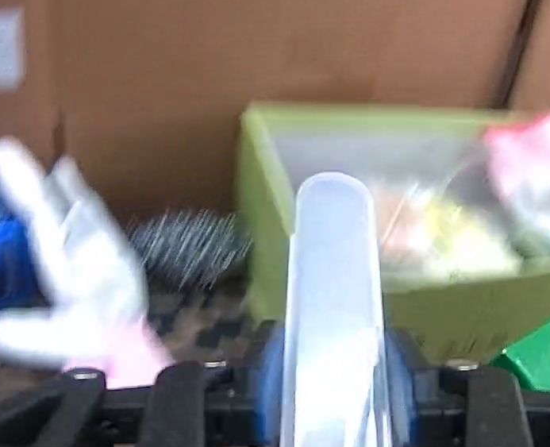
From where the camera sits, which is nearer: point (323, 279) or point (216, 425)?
point (216, 425)

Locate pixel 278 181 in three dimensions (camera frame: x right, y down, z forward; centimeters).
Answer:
(0.2, -2.2, 31.0)

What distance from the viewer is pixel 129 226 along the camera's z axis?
0.36 meters

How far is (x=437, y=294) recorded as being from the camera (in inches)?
10.13

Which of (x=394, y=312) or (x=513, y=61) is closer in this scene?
(x=394, y=312)

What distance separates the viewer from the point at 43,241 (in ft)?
0.97

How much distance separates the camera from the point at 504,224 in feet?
1.32

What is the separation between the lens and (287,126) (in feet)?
1.22

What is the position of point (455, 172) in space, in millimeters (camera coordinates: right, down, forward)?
(136, -38, 428)

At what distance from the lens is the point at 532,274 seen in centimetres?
26.8

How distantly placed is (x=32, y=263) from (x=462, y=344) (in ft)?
0.79

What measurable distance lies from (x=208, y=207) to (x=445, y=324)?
195mm

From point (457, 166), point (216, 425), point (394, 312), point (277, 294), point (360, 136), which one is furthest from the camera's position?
point (457, 166)

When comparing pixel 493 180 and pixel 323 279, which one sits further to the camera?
pixel 493 180

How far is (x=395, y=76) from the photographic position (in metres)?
0.40

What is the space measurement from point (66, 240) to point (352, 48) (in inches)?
8.59

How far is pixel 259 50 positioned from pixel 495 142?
0.18m

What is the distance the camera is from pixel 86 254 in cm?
31.9

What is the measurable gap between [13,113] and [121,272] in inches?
4.43

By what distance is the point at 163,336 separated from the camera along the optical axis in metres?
0.33

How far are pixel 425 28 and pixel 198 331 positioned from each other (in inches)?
9.95

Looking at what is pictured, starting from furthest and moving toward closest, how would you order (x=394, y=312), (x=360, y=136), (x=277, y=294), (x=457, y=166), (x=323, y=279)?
(x=457, y=166), (x=360, y=136), (x=277, y=294), (x=394, y=312), (x=323, y=279)

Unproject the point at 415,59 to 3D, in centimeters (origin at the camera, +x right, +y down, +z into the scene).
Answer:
(9.9, -11.7, 40.1)
